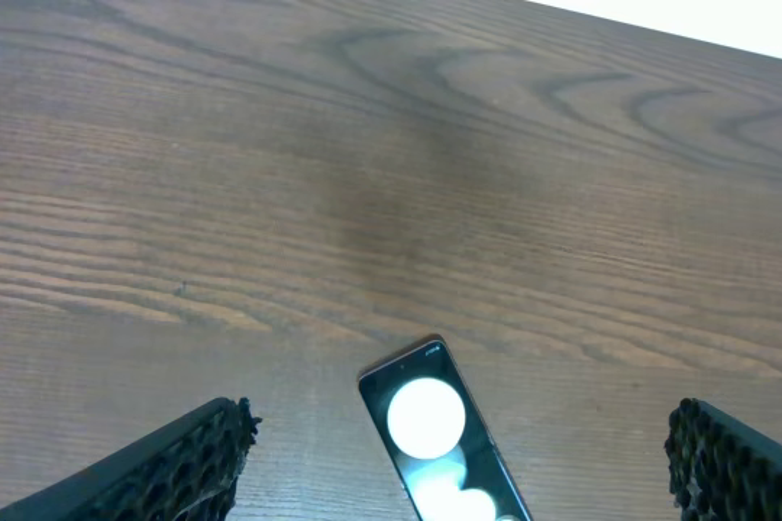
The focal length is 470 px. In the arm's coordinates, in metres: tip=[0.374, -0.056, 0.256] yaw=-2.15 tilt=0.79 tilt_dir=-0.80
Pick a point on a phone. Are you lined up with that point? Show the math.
Phone: at (446, 458)
Spot straight below the gripper: (382, 414)
Offset right in the picture ≈ 0.047 m
Offset up in the picture ≈ -0.029 m
Picture right, in the arm's axes = (cos(yaw), sin(yaw)) = (cos(-2.15), sin(-2.15)) = (-0.547, -0.837)
Picture up, in the arm's axes = (-sin(yaw), cos(yaw)) = (0.837, -0.547)
Move = offset right × picture right + offset up × picture up = 0.047 × (-0.547, -0.837) + (-0.029) × (0.837, -0.547) = (-0.050, -0.023) m
Target = tip + move = (0.374, -0.056) + (-0.050, -0.023) = (0.324, -0.079) m
Length of the move = √((-0.050)² + (-0.023)²) = 0.055 m
Lined up (within 0.02 m)? 0.055 ≥ 0.02, so no
